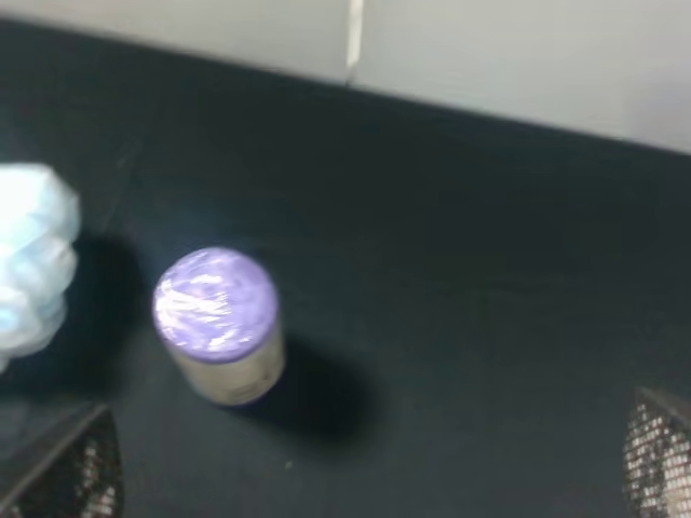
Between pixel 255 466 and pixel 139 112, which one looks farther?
pixel 139 112

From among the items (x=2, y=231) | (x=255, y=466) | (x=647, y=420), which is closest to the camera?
(x=647, y=420)

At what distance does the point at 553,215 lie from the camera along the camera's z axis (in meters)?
0.54

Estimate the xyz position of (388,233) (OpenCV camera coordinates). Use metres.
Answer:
(0.032, -0.021, 0.518)

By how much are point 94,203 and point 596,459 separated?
1.341 ft

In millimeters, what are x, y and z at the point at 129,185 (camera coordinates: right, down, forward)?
(-171, -59, 519)

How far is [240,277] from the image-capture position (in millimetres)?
360

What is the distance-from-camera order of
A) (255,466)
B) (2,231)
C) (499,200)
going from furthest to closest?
(499,200) > (255,466) > (2,231)

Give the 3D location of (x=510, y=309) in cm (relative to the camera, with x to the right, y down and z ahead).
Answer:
(12.2, 3.7, 49.6)

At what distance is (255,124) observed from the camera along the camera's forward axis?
0.56 m

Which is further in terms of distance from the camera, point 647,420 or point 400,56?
point 400,56

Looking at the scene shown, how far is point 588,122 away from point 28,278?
0.45 m

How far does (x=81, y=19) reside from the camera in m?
0.58

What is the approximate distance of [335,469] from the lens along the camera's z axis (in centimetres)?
43.2

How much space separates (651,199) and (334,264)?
275 millimetres

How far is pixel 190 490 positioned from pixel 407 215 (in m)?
0.26

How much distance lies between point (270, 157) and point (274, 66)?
0.09m

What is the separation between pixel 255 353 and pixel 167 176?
0.22m

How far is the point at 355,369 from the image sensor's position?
46.4 cm

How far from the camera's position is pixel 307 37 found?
54.7cm

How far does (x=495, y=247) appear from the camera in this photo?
20.45 inches

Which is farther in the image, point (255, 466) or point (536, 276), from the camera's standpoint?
point (536, 276)

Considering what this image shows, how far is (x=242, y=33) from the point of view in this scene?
1.832ft
